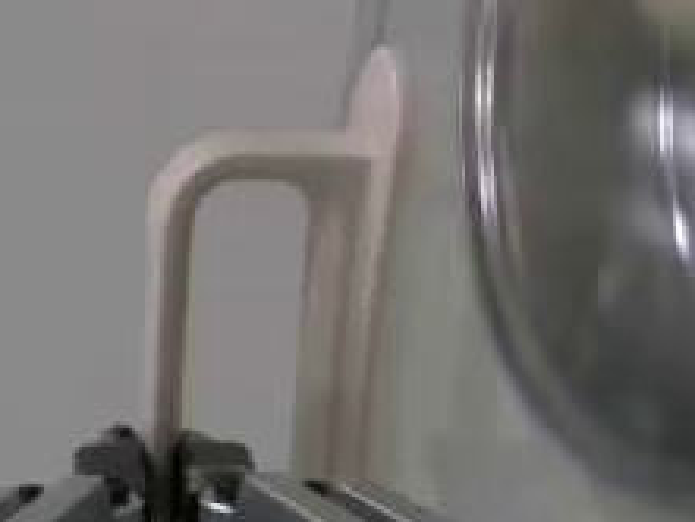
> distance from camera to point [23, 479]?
55.6 cm
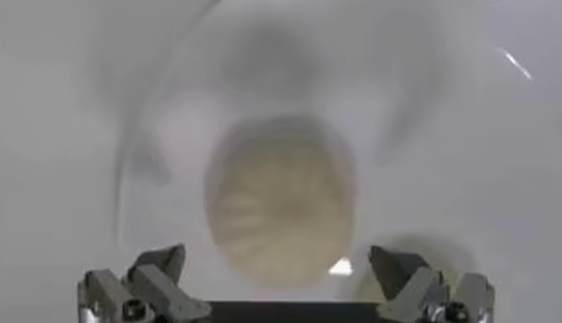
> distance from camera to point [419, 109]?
29.5 cm
